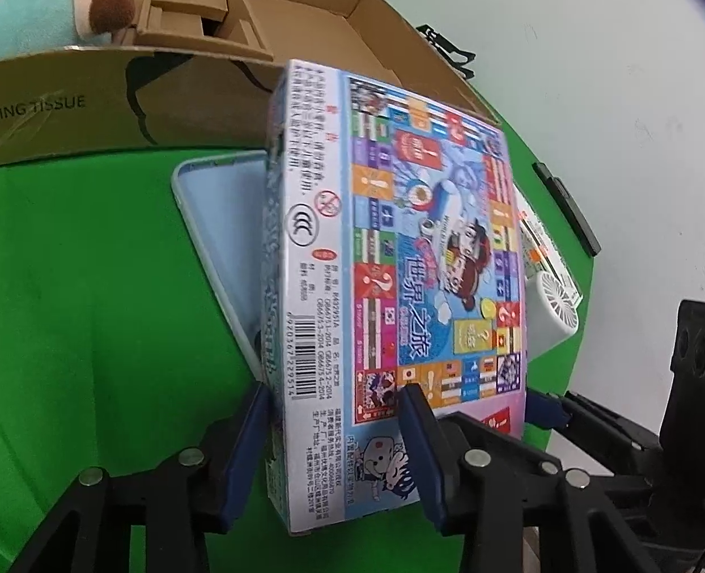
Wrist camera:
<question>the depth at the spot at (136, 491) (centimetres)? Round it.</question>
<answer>Somewhere near 6 cm.</answer>
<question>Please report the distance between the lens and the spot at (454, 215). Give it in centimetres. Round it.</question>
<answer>Somewhere near 14 cm.</answer>
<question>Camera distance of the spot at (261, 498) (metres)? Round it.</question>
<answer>That's 0.13 m.</answer>
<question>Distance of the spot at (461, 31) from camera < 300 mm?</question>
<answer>No</answer>
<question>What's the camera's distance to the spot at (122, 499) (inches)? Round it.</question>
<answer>2 in from the camera.</answer>
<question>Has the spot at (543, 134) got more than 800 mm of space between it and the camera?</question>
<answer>No</answer>
